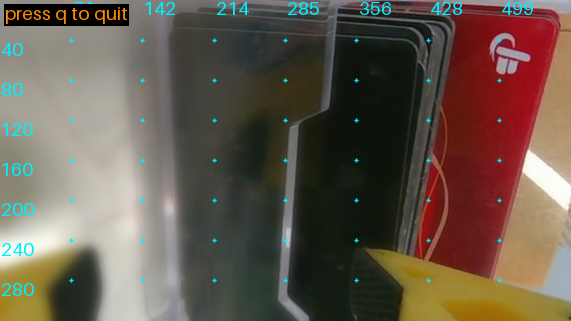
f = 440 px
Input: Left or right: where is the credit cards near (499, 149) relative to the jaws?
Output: Pretty sure it's right.
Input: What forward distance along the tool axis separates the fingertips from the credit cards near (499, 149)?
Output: The credit cards near (499, 149) are 1.4 in ahead.
